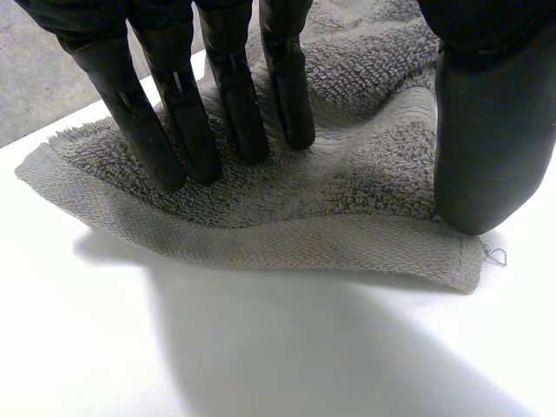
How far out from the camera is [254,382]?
0.669 ft

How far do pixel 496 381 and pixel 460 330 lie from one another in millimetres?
32

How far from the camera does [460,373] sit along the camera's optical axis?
0.636 feet

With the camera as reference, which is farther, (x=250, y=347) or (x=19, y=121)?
(x=19, y=121)

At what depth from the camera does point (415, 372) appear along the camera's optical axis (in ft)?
0.648

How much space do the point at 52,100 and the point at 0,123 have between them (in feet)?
0.281

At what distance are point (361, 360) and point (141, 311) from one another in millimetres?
159

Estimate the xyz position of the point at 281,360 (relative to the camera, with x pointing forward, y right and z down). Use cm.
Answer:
(21.2, 0.1, 9.3)

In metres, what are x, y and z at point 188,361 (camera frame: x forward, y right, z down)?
(0.218, -0.058, 0.097)

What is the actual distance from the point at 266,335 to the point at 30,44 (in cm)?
60.5

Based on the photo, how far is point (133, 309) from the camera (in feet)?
0.825

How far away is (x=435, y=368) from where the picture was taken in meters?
0.197

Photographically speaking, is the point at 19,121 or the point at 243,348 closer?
the point at 243,348

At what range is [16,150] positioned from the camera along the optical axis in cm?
51.3

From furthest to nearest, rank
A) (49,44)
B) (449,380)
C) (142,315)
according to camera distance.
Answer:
(49,44)
(142,315)
(449,380)

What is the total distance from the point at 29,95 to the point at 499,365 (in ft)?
2.318

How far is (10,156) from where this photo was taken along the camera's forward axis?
0.487 metres

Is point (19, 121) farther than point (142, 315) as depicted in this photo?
Yes

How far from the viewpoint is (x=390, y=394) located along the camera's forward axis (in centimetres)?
19.0

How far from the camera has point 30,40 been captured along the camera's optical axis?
0.535 metres

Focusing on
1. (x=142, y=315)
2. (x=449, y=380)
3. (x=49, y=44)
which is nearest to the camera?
(x=449, y=380)

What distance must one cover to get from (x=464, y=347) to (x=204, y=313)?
171mm

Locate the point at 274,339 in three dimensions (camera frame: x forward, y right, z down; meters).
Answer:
(0.223, -0.003, 0.084)
